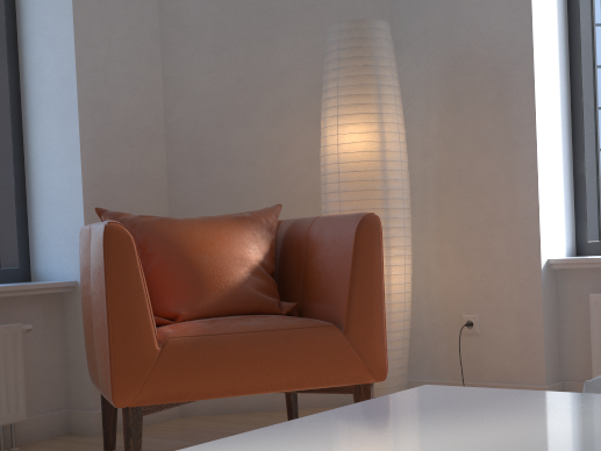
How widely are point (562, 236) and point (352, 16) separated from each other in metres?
1.29

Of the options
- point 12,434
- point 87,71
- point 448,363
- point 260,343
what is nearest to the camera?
point 260,343

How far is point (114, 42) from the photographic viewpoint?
416 cm

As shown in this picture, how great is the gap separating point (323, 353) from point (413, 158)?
58.8 inches

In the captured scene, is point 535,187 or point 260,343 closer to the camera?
point 260,343

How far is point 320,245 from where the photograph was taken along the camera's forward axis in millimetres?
3435

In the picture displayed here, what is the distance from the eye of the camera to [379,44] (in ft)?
13.0

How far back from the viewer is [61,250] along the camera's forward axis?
4.08m

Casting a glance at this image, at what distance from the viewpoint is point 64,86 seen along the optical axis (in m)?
4.05

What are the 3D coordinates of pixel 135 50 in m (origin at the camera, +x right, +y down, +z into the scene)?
(-0.66, -0.70, 4.25)

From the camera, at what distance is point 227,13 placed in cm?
439

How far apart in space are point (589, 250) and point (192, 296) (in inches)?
72.4

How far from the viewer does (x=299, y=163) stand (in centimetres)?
441

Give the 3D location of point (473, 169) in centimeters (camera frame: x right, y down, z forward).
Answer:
(71, -23, 424)

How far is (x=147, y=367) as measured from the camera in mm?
2973

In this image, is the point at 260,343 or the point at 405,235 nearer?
the point at 260,343

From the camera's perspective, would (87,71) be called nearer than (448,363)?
Yes

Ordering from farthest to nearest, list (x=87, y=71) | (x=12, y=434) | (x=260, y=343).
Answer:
(x=87, y=71)
(x=12, y=434)
(x=260, y=343)

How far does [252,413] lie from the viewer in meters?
4.33

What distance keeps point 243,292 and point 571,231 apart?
5.34 feet

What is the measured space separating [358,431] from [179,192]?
3050 mm

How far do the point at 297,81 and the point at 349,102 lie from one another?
0.54m

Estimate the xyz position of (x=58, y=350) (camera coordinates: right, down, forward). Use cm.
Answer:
(-94, 49, 405)
